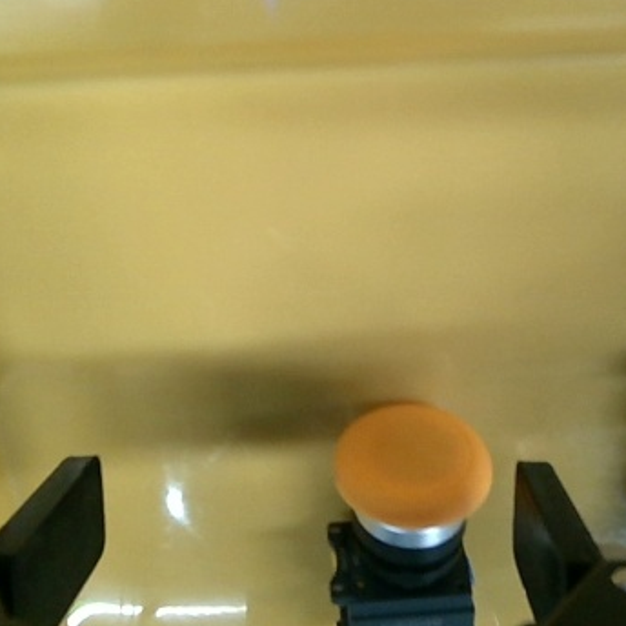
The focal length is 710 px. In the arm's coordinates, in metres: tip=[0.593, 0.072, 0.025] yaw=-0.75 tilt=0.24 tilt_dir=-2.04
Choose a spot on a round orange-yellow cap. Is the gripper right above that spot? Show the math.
Round orange-yellow cap: at (410, 468)
Where the gripper would land: (314, 412)
Offset right in the picture ≈ 0.023 m
Offset up in the picture ≈ -0.002 m
Picture right, in the arm's axes = (cos(yaw), sin(yaw)) = (cos(-0.75), sin(-0.75)) = (0.732, -0.682)
Picture up, in the arm's axes = (-sin(yaw), cos(yaw)) = (0.682, 0.732)
Move = offset right * picture right + offset up * picture up = 0.023 * (0.732, -0.682) + (-0.002) * (0.682, 0.732) = (0.015, -0.017) m
Goal = tip + move = (0.593, 0.072) + (0.015, -0.017) = (0.608, 0.055) m
Length of the move = sqrt(0.015^2 + (-0.017)^2) = 0.023 m
Lined up (within 0.02 m)? 0.023 >= 0.02, so no
